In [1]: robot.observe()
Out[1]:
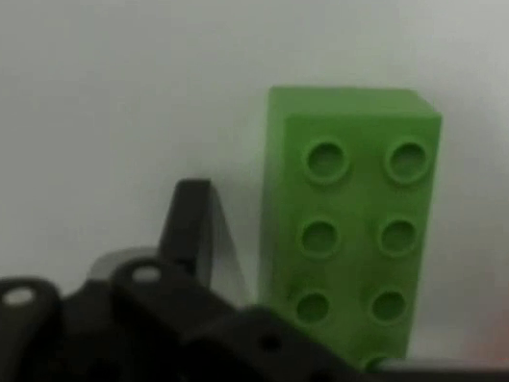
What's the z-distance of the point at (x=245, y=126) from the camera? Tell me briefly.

About 0.154 meters.

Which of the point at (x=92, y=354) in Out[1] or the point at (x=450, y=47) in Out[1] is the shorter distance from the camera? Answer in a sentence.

The point at (x=92, y=354) in Out[1] is nearer the lens.

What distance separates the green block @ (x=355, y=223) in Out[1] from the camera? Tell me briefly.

Estimated at 0.147 meters.

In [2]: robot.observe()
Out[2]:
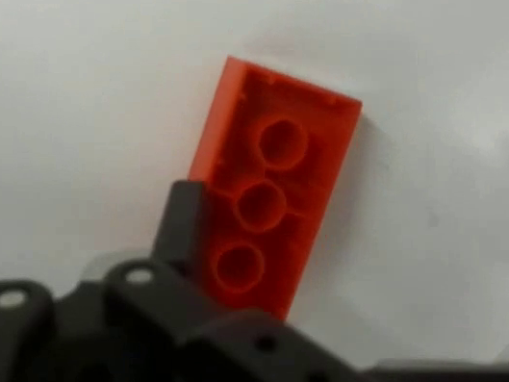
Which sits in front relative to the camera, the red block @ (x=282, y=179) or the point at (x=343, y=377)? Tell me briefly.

Closer: the point at (x=343, y=377)

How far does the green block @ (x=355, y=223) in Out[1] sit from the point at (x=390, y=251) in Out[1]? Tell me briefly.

Close to 0.010 meters.

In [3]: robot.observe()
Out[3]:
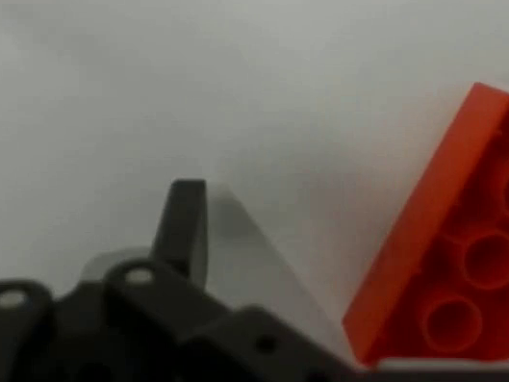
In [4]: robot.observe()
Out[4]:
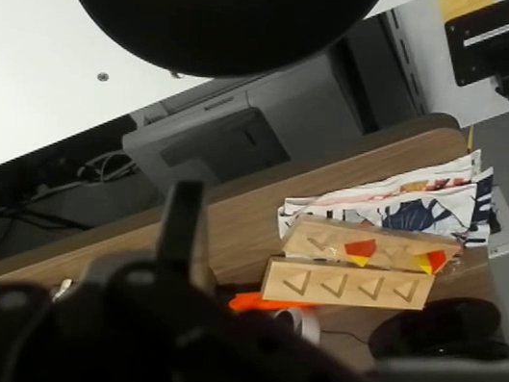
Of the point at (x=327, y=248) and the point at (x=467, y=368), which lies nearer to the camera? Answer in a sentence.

The point at (x=467, y=368) sits closer.

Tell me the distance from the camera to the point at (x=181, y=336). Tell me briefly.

Estimated at 0.095 meters.

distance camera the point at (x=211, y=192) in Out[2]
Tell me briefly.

About 0.166 meters.

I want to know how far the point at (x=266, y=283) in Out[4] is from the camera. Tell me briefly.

About 0.827 meters.

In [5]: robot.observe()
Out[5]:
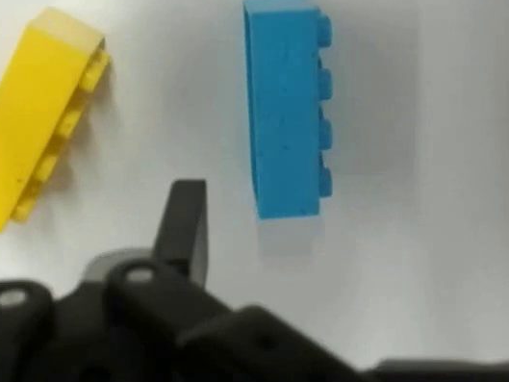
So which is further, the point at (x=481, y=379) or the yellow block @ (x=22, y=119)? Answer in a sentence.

I think the yellow block @ (x=22, y=119).

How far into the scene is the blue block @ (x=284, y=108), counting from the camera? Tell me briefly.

Looks like 0.206 meters.

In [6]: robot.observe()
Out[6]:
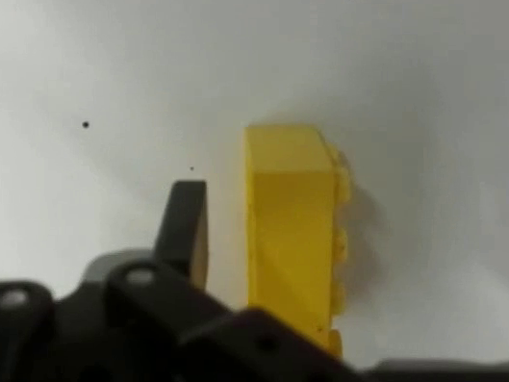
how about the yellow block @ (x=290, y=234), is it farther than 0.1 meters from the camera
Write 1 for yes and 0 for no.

1

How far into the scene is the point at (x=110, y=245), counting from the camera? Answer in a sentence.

The depth is 0.201 meters.

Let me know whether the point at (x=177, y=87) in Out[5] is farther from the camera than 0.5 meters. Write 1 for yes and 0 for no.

0

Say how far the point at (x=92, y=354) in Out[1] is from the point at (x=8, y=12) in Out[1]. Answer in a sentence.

That's roughly 0.069 meters.

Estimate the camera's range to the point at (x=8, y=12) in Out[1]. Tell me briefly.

Roughly 0.138 meters from the viewpoint.

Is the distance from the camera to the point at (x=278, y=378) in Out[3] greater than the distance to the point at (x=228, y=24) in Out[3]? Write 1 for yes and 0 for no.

0

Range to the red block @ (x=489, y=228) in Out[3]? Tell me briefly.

0.149 meters.

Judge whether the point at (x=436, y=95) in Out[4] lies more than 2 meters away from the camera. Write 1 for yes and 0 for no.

0

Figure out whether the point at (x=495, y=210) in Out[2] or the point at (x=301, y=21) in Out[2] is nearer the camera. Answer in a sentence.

I'd say the point at (x=301, y=21) in Out[2].

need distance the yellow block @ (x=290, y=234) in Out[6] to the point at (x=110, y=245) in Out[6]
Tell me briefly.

Around 0.060 meters, point to point.

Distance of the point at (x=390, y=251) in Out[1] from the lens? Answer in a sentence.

I'd say 0.149 meters.

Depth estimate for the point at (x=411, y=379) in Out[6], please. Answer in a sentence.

I'd estimate 0.091 meters.

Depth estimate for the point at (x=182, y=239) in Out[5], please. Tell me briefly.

Roughly 0.129 meters.

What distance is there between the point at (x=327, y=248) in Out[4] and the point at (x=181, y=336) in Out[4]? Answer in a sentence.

They're about 0.720 meters apart.

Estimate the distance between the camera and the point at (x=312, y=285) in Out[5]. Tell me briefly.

Around 0.267 meters.

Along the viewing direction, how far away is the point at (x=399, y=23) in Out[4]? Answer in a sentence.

I'd say 1.034 meters.

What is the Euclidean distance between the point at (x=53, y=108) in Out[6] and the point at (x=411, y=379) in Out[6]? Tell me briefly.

Close to 0.125 meters.

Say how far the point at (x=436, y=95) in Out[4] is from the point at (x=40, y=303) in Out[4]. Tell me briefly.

~1.115 meters

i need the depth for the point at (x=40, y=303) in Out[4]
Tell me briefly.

Maybe 0.107 meters.

